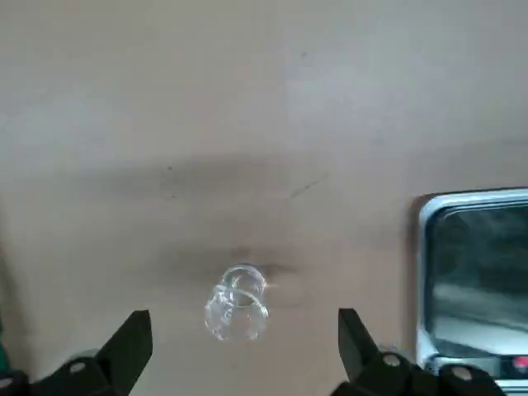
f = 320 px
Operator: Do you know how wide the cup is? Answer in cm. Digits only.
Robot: 5.7
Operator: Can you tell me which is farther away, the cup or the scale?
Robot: cup
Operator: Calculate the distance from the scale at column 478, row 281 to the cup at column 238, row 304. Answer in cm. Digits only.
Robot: 21.9
